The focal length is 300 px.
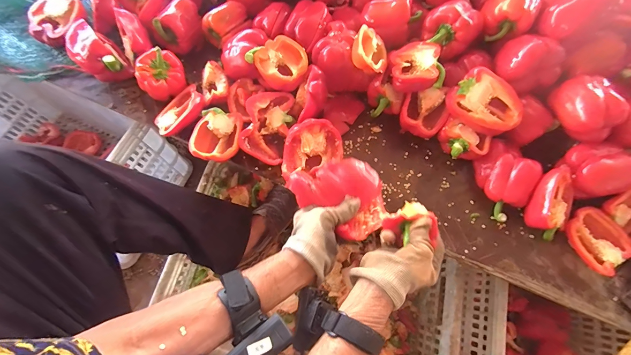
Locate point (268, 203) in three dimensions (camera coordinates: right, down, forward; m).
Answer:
(-0.098, 0.054, 0.618)

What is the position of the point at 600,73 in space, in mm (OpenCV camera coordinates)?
(459, -167, 483)

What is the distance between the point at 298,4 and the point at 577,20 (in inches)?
17.73

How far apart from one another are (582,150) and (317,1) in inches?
20.41

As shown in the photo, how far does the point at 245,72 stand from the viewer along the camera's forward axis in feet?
1.777

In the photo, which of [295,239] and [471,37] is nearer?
[295,239]

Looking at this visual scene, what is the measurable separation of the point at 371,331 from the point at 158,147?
640 mm

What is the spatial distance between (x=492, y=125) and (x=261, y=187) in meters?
0.435

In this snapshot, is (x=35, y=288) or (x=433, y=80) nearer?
(x=35, y=288)

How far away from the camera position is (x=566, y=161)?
48.3 centimetres

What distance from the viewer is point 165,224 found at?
1.384 feet

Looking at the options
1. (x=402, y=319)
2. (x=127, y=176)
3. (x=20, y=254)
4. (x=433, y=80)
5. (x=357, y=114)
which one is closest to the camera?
(x=20, y=254)

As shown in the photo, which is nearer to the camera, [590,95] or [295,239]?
[295,239]

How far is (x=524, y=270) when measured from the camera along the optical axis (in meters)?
0.473

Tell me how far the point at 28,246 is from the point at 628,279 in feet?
2.662

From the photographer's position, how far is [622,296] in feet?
1.483

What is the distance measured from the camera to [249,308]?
1.067ft

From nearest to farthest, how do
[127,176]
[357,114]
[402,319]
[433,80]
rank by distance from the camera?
[127,176] → [433,80] → [357,114] → [402,319]

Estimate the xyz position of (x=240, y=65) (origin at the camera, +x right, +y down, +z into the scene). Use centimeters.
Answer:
(-13.5, -20.0, 53.7)

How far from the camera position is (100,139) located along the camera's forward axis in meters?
0.921

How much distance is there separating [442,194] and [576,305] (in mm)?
251

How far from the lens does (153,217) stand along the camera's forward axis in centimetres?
41.1

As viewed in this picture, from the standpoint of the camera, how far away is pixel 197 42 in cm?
58.7
